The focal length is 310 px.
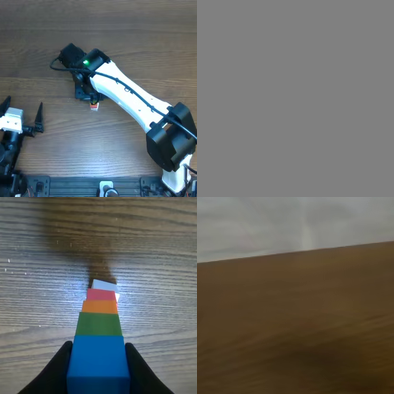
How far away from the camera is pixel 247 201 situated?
23.39 inches

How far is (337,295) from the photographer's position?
517 mm

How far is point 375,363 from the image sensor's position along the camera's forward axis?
38.3cm

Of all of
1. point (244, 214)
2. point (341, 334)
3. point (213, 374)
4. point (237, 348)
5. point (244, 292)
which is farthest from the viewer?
point (244, 214)

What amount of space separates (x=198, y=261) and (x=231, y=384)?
0.35 metres

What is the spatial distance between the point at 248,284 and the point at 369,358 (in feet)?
0.80

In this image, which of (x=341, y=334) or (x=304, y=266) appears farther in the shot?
(x=304, y=266)

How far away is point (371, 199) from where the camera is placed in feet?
2.23

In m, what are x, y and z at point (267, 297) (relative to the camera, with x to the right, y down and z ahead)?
(-0.047, 0.004, 0.503)

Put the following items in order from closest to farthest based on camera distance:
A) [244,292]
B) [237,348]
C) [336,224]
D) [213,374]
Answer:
[213,374]
[237,348]
[244,292]
[336,224]

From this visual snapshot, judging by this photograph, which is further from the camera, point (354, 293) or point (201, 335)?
point (354, 293)

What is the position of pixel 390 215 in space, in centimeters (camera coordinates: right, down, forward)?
(19.7, -17.0, 71.5)

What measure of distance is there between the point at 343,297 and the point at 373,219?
26.4 centimetres

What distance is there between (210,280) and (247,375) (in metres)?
0.25

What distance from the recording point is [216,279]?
552 mm

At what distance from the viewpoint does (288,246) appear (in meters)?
0.67

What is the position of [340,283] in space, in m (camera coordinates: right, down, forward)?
(0.074, -0.020, 0.558)

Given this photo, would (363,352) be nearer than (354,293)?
Yes

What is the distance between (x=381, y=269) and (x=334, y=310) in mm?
177

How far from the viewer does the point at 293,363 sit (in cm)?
37.3

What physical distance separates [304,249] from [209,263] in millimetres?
206

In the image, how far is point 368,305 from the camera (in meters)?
0.50

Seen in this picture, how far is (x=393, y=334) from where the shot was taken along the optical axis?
1.428 feet
